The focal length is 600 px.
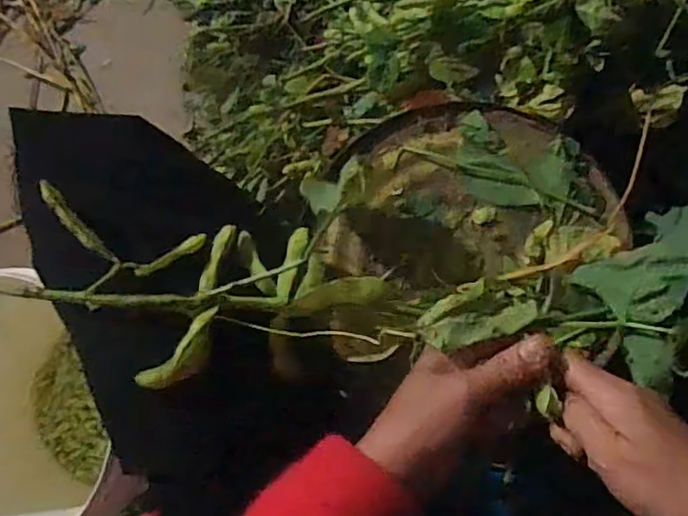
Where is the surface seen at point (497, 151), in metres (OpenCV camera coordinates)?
(0.126, -0.087, 0.489)

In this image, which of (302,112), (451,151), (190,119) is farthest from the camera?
(190,119)

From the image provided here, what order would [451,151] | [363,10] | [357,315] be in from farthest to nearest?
[363,10] → [451,151] → [357,315]

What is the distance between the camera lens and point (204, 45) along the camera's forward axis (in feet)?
2.625

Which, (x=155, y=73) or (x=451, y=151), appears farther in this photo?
(x=155, y=73)

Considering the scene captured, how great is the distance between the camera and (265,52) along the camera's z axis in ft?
2.488

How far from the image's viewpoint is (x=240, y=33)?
768 mm

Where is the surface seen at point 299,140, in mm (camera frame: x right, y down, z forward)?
(-54, -143, 734)

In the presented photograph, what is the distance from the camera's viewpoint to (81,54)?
92.9cm

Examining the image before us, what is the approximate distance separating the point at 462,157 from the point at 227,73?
0.430 m

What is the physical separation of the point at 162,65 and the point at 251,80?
204 millimetres

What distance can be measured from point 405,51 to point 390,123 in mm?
124

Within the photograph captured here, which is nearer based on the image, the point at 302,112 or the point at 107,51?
the point at 302,112

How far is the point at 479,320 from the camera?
0.348 m

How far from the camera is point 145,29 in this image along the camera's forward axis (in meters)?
0.910

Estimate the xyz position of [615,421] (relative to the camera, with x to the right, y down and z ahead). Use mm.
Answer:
(140, 84, 305)

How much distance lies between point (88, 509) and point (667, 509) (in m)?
0.467

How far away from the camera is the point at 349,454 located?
33.0 cm

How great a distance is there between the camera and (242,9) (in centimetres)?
76.4

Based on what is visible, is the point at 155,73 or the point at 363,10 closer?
the point at 363,10

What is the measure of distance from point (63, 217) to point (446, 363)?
22.8 centimetres

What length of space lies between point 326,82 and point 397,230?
0.276 metres

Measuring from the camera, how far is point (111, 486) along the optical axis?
550mm
